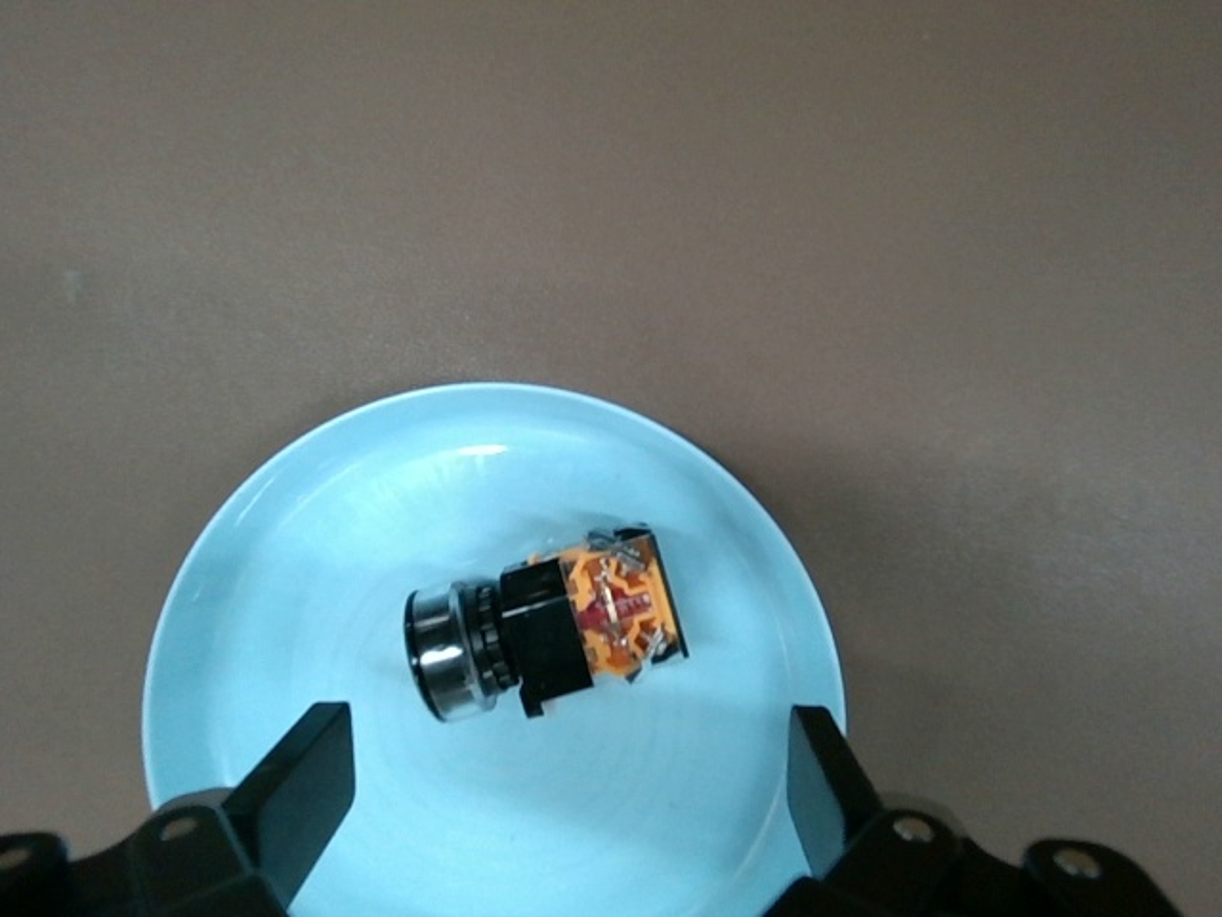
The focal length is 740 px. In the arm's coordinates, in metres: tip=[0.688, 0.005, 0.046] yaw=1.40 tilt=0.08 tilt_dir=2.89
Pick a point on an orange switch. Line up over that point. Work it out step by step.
Orange switch: pixel (573, 621)
Going straight down, the gripper lands at: (579, 691)
Error right in the image ≈ 0.000 m
Error up in the image ≈ 0.024 m
Image right, in the arm's axes = (cos(yaw), sin(yaw)) = (cos(1.40), sin(1.40)) = (0.170, 0.985)
Image up, in the arm's axes = (-sin(yaw), cos(yaw)) = (-0.985, 0.170)
Move = error right * image right + error up * image up = 0.000 * (0.170, 0.985) + 0.024 * (-0.985, 0.170) = (-0.024, 0.004) m
Target = tip + move = (0.688, 0.005) + (-0.024, 0.004) = (0.664, 0.009) m
Distance to move = sqrt((-0.024)^2 + 0.004^2) = 0.024 m
Lined up already (within 0.02 m)? 0.024 >= 0.02, so no
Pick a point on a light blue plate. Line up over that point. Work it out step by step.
Light blue plate: pixel (287, 574)
Going straight down, the gripper lands at: (579, 691)
Error right in the image ≈ -0.079 m
Error up in the image ≈ 0.034 m
Image right, in the arm's axes = (cos(yaw), sin(yaw)) = (cos(1.40), sin(1.40)) = (0.170, 0.985)
Image up, in the arm's axes = (-sin(yaw), cos(yaw)) = (-0.985, 0.170)
Move = error right * image right + error up * image up = -0.079 * (0.170, 0.985) + 0.034 * (-0.985, 0.170) = (-0.047, -0.072) m
Target = tip + move = (0.688, 0.005) + (-0.047, -0.072) = (0.641, -0.067) m
Distance to move = sqrt((-0.047)^2 + (-0.072)^2) = 0.086 m
Lined up already (within 0.02 m)? 0.086 >= 0.02, so no
